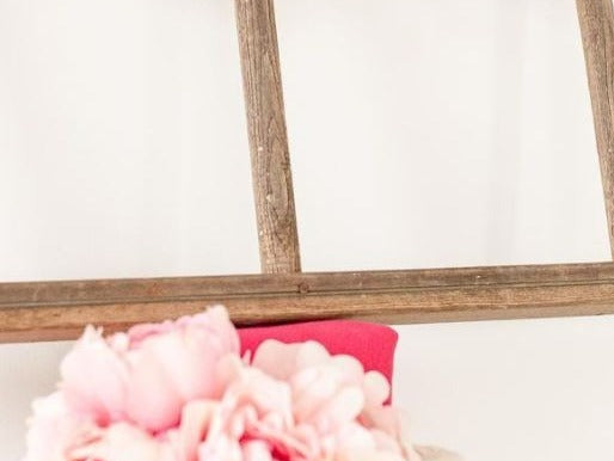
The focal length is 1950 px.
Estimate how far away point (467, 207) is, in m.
1.441
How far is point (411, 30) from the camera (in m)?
1.459
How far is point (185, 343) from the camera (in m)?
1.092
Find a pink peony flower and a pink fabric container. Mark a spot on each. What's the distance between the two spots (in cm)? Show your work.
Pink peony flower: pixel (149, 369), depth: about 108.0 cm
Pink fabric container: pixel (333, 340), depth: about 123.7 cm
Gap across the image: about 11.1 cm
Depth gap = 123.7 - 108.0 = 15.7 cm
Total distance = sqrt(gap across the image^2 + depth gap^2) = sqrt(11.1^2 + 15.7^2) = 19.2 cm
